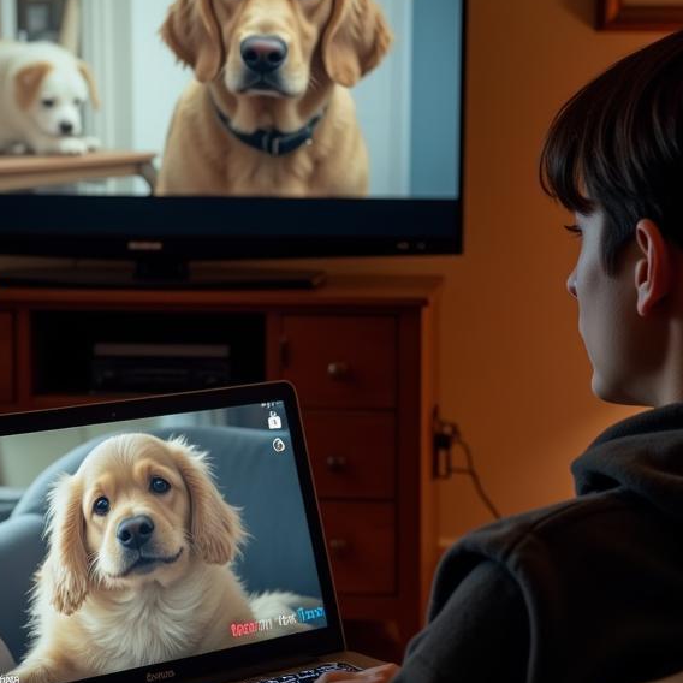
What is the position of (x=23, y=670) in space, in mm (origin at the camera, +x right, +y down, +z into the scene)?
(-289, 299, 1395)

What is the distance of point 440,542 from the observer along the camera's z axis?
144 inches

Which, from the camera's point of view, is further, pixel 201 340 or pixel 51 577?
pixel 201 340

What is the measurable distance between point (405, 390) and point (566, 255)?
2.16 ft

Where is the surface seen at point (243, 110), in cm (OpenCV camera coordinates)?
(-21, -50, 331)

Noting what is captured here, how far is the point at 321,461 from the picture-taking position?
10.4ft

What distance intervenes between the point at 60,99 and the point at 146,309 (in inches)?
20.6

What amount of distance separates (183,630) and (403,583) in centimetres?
172

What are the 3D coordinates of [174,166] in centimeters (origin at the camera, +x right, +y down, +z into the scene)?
(-36, -38, 336)

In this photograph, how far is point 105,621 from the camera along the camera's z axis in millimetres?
1420

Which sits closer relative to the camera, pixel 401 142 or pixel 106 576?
pixel 106 576

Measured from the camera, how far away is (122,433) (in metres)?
1.51

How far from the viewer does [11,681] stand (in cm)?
139

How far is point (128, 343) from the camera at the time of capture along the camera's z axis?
3.43m

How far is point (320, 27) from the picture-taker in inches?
129

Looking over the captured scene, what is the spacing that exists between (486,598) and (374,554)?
2.38 m

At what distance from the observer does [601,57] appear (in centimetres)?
351

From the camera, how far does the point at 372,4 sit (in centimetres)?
328

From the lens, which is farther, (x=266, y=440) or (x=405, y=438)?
(x=405, y=438)

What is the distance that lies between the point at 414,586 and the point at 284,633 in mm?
1636

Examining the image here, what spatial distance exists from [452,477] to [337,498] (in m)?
0.57
